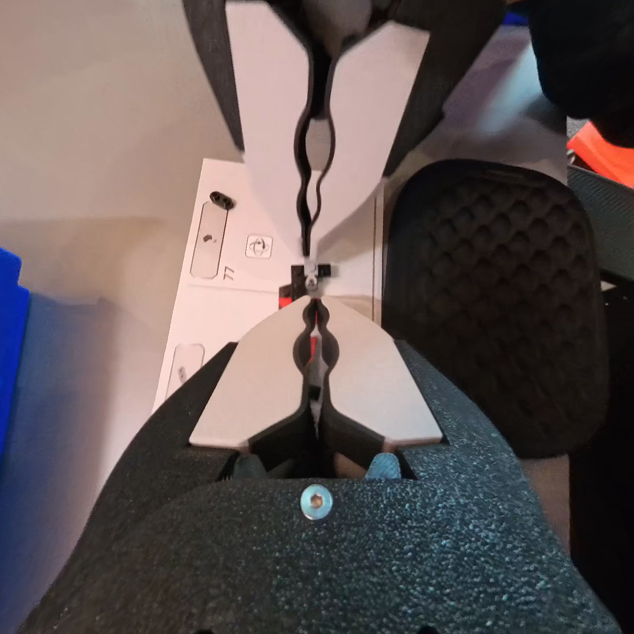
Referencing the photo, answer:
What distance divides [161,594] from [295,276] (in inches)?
5.39

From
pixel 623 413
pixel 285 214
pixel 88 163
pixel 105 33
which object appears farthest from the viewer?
pixel 105 33

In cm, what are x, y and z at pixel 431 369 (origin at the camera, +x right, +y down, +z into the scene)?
(3.6, 1.7, 8.3)

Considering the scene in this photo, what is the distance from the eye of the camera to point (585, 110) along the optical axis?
0.191m

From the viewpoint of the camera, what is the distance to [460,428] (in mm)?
66

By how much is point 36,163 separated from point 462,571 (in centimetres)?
29.2

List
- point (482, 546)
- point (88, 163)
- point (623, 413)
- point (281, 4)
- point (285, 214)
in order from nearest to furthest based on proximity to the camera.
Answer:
point (482, 546) < point (281, 4) < point (285, 214) < point (623, 413) < point (88, 163)

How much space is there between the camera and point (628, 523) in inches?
5.12

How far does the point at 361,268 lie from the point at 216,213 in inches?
4.06

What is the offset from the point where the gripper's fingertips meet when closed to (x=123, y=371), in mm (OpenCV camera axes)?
(-110, 40, 8)

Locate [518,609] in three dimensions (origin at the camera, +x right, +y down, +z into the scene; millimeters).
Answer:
(29, 42, 38)

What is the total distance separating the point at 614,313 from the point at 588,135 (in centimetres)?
136.4

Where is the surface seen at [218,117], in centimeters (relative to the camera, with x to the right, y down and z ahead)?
(-7.2, -14.7, 19.6)

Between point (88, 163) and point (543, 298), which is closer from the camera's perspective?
point (543, 298)

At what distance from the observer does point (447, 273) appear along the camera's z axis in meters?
0.156

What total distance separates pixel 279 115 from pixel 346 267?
0.300 feet

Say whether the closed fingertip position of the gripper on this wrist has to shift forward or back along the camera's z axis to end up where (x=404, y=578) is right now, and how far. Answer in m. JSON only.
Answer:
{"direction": "back", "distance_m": 0.103}

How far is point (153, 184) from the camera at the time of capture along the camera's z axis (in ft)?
0.594

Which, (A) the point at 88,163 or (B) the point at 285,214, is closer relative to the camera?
(B) the point at 285,214

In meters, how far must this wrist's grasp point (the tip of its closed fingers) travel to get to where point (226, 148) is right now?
0.137

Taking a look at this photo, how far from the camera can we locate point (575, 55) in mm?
162

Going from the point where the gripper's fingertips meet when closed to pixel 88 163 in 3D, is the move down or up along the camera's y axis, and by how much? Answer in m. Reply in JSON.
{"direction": "up", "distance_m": 0.096}

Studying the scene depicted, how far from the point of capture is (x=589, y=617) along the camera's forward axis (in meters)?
0.040

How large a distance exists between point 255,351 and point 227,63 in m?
0.097

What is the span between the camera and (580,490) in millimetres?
146

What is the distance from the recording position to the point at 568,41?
0.520 feet

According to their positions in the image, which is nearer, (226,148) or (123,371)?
(123,371)
